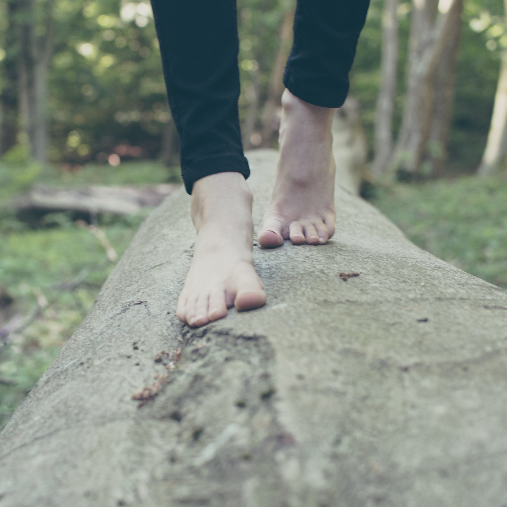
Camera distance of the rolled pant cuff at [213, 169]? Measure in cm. 85.1
